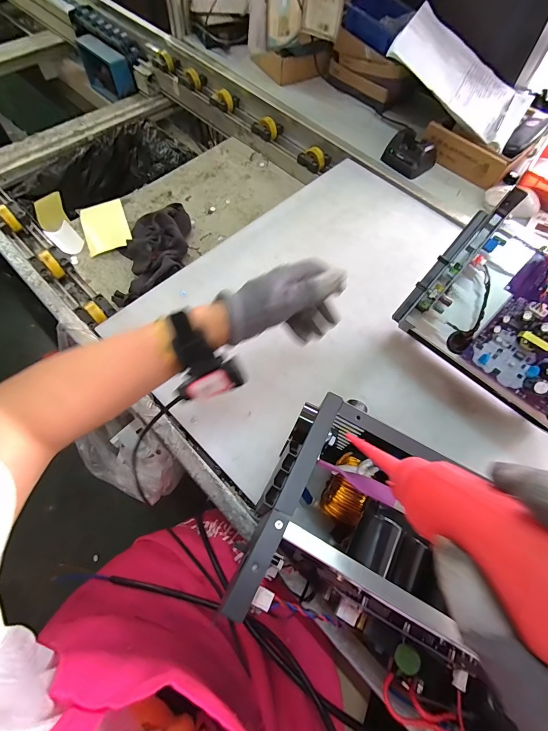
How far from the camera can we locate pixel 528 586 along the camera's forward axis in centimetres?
11.6

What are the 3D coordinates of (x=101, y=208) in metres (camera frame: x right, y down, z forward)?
(-0.362, -0.331, 0.705)

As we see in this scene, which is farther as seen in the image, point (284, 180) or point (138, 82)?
point (138, 82)

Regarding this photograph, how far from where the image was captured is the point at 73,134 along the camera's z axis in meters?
0.838

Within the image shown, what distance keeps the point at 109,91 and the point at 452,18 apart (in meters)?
0.916

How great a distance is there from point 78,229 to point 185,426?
50.6cm

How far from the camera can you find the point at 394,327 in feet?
1.678

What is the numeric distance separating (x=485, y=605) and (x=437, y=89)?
0.805 metres

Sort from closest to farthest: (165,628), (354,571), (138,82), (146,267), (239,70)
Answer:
(354,571)
(165,628)
(146,267)
(239,70)
(138,82)

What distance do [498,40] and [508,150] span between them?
230mm

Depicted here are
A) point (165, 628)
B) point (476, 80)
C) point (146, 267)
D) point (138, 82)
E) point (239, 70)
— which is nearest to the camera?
point (165, 628)

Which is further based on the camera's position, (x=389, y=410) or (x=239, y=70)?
(x=239, y=70)

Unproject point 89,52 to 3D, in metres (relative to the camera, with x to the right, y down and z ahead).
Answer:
(-0.508, -0.862, 0.922)

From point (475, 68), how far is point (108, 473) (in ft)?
3.405

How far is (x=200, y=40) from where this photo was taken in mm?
839

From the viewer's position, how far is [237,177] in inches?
30.05

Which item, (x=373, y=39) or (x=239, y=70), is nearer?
(x=373, y=39)

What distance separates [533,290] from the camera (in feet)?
1.112

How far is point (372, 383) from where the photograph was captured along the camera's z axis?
0.473 metres

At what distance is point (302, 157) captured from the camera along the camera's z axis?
28.21 inches

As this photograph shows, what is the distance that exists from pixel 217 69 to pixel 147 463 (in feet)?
3.135

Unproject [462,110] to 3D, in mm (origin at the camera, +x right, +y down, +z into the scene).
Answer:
(365, -495, 648)

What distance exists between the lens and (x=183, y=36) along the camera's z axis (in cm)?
84.4
